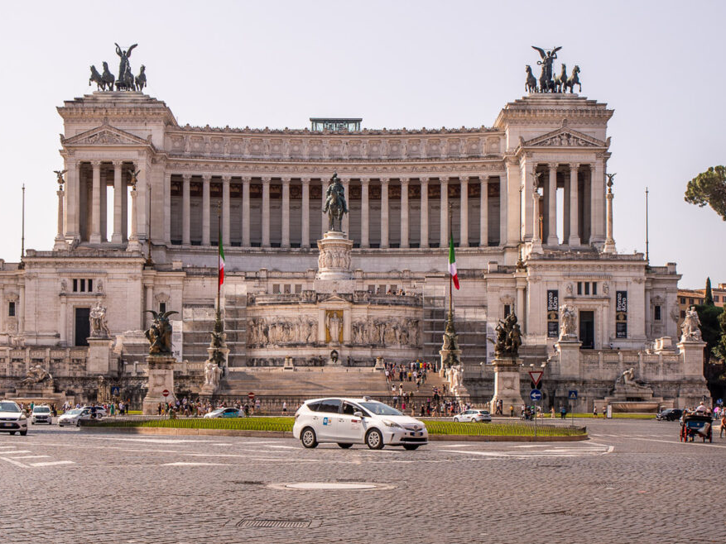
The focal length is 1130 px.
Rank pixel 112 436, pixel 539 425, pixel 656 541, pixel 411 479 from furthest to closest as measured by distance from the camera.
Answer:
pixel 539 425
pixel 112 436
pixel 411 479
pixel 656 541

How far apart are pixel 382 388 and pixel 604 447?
3784cm

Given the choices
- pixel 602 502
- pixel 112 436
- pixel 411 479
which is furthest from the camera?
pixel 112 436

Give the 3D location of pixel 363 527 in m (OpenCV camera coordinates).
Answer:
(0.00, 4.18, 18.51)

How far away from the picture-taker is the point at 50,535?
17286 mm

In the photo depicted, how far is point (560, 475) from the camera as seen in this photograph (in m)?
28.6

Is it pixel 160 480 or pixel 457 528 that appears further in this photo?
pixel 160 480

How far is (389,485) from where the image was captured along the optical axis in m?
25.4

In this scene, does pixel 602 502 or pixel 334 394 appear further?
pixel 334 394

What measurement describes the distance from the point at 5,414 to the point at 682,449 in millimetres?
28658

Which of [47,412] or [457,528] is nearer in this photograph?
[457,528]

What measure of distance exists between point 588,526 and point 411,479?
27.3 feet

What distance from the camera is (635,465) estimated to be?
106ft

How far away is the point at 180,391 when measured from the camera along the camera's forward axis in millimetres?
78080

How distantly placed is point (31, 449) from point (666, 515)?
78.4ft

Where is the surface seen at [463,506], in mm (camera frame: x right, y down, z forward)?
(1905, 4466, 21586)

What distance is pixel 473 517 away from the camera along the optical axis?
1992 cm

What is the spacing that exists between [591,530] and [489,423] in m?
39.3

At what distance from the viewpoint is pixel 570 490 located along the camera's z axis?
81.0ft

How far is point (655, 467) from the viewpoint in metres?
31.7

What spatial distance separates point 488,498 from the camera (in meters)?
23.0

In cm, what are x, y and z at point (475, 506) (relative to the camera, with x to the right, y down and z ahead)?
(214, 447, 2162)

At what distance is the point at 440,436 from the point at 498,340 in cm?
2667
